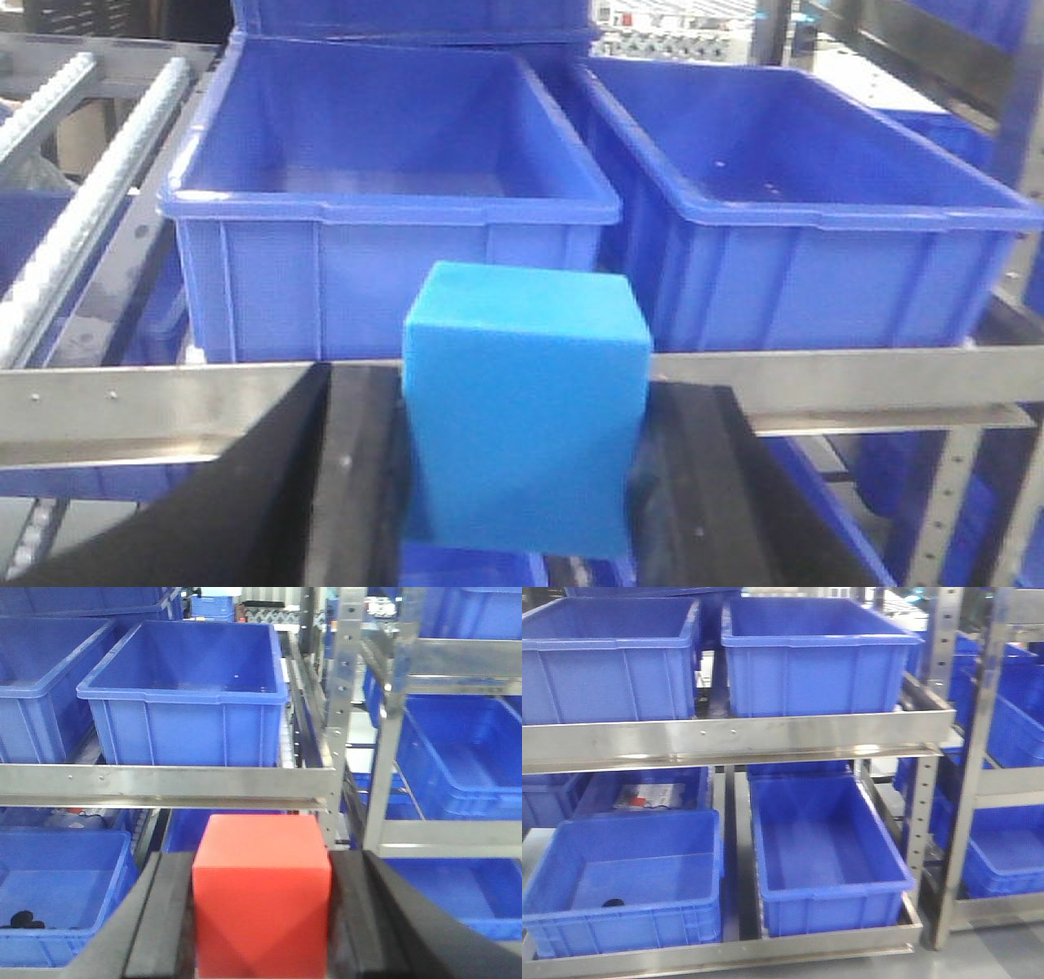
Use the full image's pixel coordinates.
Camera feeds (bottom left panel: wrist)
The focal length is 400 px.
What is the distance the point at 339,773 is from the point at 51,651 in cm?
81.3

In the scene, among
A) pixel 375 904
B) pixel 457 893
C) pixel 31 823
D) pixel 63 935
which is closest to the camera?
pixel 375 904

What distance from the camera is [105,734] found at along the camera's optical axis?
71.5cm

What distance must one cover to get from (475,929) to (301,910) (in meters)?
1.07

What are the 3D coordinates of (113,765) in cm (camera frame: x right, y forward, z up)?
(-27.1, 74.9, 0.7)

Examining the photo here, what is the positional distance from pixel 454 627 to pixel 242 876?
2.990 ft

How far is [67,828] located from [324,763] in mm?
779

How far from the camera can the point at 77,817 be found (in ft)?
4.65

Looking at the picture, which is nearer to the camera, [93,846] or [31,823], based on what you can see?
[93,846]

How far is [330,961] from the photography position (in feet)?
0.31

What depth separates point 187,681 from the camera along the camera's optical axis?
44.22 inches

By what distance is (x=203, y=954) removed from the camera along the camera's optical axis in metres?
0.10

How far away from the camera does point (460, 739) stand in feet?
3.99

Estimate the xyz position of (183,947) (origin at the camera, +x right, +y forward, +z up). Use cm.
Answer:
(-1.5, 7.8, -3.4)

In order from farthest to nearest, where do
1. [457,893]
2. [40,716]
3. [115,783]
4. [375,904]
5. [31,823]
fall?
[31,823], [457,893], [115,783], [40,716], [375,904]

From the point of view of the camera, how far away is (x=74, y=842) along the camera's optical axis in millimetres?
1144

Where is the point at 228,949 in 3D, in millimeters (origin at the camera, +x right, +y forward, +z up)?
(-8, 98, -43)

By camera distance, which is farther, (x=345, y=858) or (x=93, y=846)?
(x=93, y=846)

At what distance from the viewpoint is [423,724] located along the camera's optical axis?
1195mm

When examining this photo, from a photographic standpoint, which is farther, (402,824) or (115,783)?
(402,824)

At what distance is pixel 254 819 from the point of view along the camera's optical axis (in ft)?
0.37

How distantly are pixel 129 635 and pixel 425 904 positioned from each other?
964 mm

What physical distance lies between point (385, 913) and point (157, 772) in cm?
69.9
